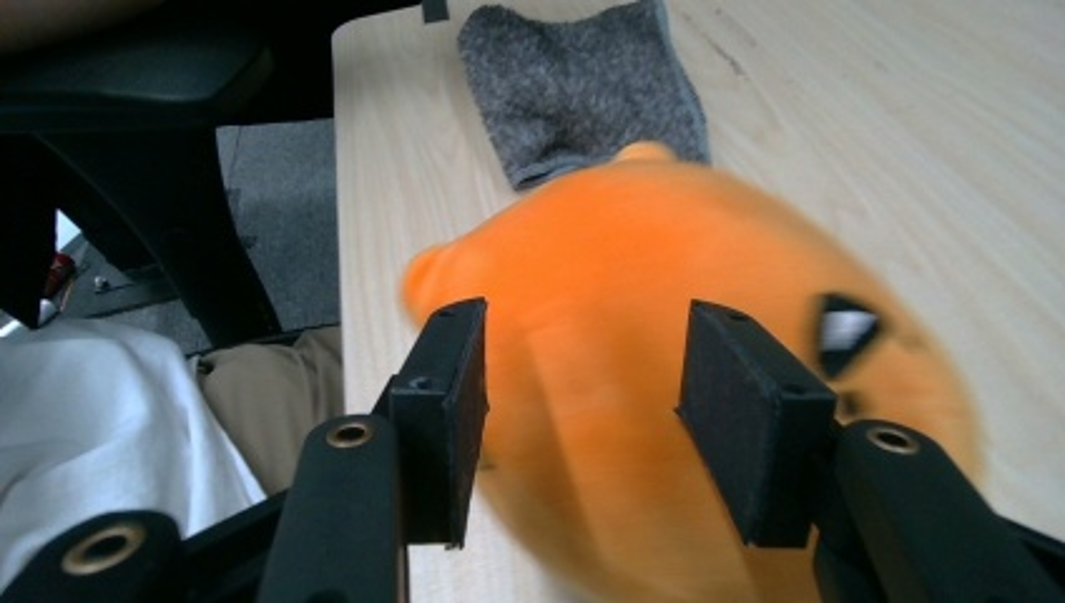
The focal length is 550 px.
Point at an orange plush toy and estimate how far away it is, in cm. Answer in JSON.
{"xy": [609, 252], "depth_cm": 13.4}
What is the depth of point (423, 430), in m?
0.07
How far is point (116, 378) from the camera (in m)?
0.28
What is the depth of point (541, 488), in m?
0.12
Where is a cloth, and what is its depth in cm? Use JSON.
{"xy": [581, 89], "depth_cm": 28.6}
